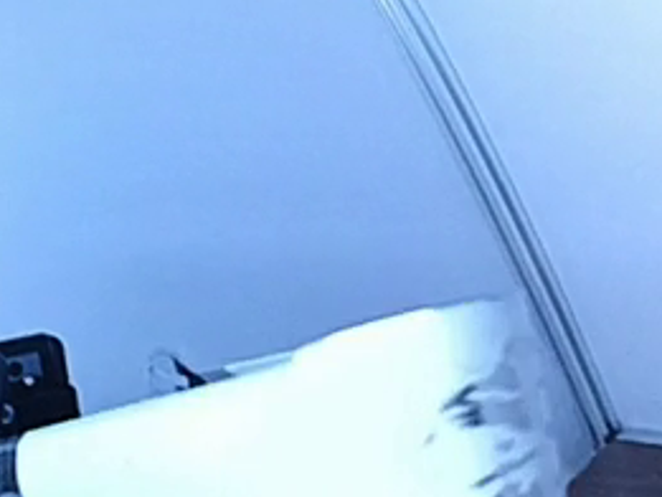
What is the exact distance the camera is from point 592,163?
0.766 m

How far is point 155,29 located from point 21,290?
263 millimetres

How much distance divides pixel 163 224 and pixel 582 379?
48.2 cm

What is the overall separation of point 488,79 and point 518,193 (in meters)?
0.125

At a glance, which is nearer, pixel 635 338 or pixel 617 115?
pixel 617 115

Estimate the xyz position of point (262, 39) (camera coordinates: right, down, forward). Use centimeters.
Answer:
(-6.3, -19.8, 79.8)

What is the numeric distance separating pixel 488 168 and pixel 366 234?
15.2 cm

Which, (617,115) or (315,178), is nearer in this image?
(617,115)

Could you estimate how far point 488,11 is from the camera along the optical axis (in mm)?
780

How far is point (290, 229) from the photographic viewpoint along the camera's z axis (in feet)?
2.612

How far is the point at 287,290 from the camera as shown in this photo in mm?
790

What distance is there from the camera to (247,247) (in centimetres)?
77.6

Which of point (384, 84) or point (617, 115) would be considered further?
point (384, 84)

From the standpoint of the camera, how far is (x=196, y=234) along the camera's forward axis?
756 mm

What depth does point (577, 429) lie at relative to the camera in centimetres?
91.5

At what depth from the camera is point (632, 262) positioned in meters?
0.780

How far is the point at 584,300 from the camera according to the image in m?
0.871

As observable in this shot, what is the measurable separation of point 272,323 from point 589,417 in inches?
15.23

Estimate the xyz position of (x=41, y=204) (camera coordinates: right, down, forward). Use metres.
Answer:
(-0.243, -0.040, 0.699)

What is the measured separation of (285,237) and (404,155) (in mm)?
154

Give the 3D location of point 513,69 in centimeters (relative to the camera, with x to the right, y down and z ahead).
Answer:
(17.2, -17.0, 79.2)
